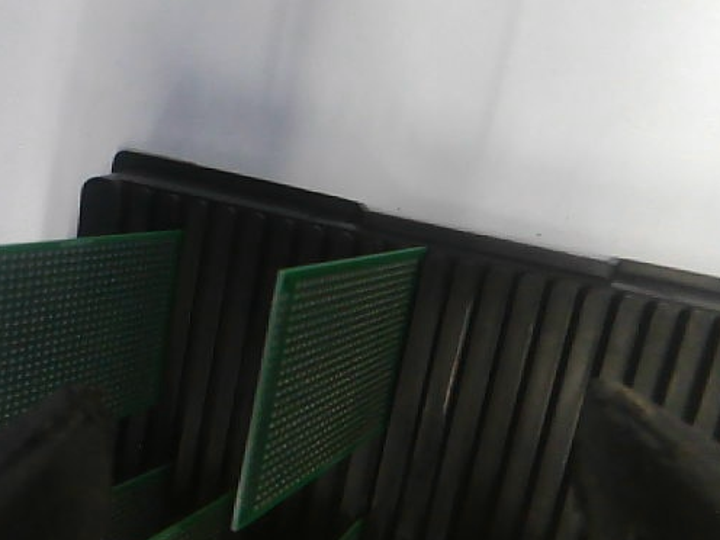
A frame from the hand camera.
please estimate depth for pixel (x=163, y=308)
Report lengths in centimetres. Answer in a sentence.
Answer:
The estimated depth of pixel (x=163, y=308) from the camera is 22.3 centimetres.
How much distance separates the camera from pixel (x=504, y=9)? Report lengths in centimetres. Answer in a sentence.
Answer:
Pixel (x=504, y=9) lies at roughly 24.0 centimetres from the camera.
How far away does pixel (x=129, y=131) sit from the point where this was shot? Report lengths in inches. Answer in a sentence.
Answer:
The estimated depth of pixel (x=129, y=131) from the camera is 10.2 inches.
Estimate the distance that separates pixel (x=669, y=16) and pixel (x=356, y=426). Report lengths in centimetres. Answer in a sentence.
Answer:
The straight-line distance between pixel (x=669, y=16) and pixel (x=356, y=426) is 16.4 centimetres.
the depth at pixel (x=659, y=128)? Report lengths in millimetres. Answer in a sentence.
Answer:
In camera coordinates, pixel (x=659, y=128) has a depth of 236 millimetres.
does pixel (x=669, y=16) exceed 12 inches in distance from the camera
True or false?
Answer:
False.
